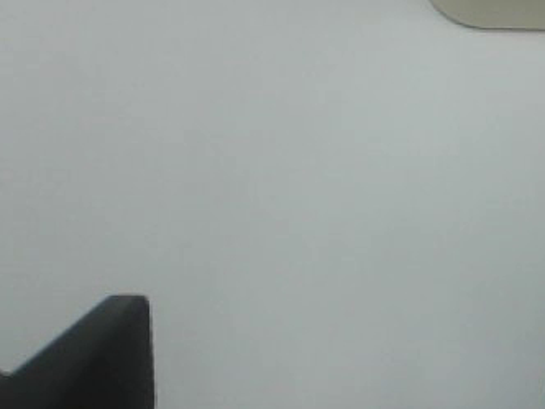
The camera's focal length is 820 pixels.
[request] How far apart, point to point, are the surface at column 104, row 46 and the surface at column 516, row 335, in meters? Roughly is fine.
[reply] Just about 0.24 meters.
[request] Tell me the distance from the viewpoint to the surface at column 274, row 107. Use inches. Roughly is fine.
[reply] 15 inches.
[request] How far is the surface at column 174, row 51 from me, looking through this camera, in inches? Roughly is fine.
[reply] The surface at column 174, row 51 sits about 16 inches away.
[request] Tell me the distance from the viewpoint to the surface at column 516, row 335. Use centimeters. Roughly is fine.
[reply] Estimated at 33 centimeters.
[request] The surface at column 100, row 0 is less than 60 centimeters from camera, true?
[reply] Yep.
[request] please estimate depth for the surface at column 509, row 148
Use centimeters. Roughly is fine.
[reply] It's roughly 38 centimeters from the lens.
